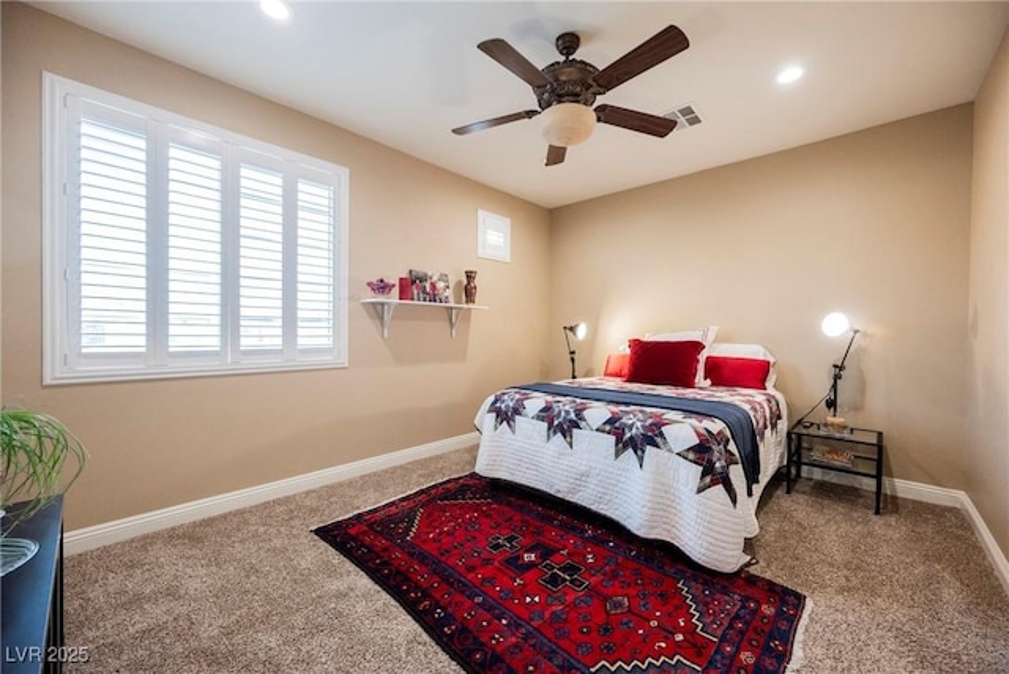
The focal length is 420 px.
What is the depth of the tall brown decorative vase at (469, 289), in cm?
397.1
